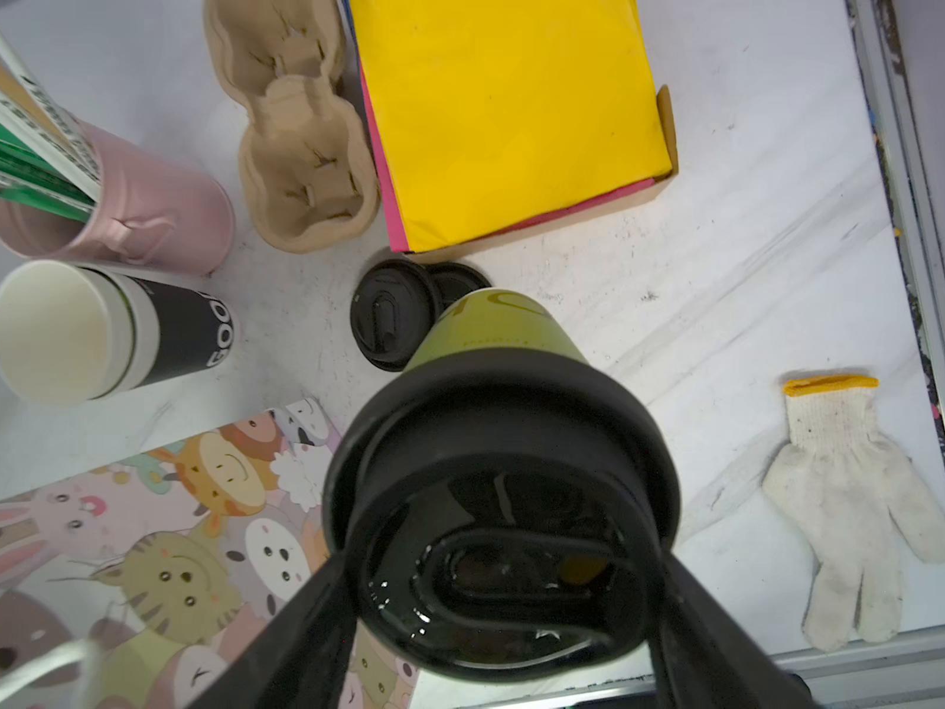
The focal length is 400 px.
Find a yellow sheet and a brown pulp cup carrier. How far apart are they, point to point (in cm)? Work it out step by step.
Yellow sheet: at (512, 94), depth ≈ 29.2 cm
Brown pulp cup carrier: at (276, 45), depth ≈ 34.4 cm
Gap across the image ≈ 21.4 cm
Depth gap = 34.4 - 29.2 = 5.2 cm
Total distance = √(gap across the image² + depth gap²) = √(21.4² + 5.2²) = 22.0 cm
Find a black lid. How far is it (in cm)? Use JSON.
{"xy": [394, 308], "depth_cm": 32.5}
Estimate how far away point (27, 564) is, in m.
0.144
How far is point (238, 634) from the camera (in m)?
0.181
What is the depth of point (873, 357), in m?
0.323
